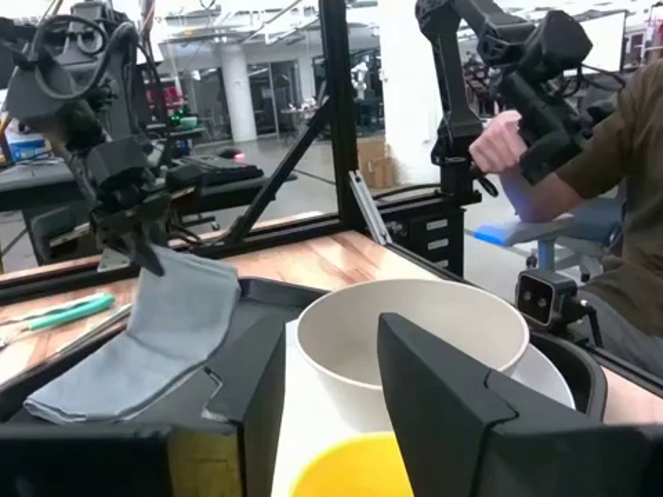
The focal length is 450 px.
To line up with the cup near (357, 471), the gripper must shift right.
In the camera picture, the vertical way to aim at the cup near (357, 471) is down.
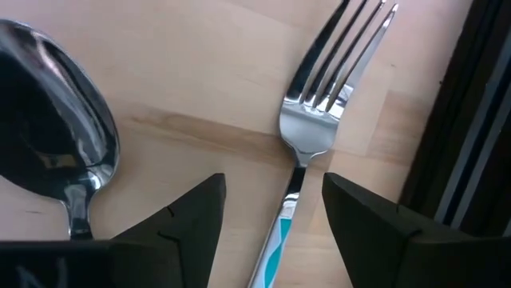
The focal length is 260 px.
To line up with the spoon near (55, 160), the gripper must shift left.
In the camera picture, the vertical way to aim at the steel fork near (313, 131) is up.
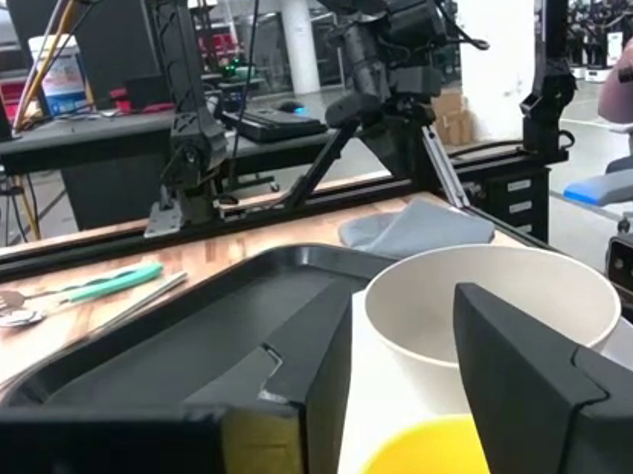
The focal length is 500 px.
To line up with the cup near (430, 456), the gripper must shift right.
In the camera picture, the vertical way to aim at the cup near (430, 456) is down.
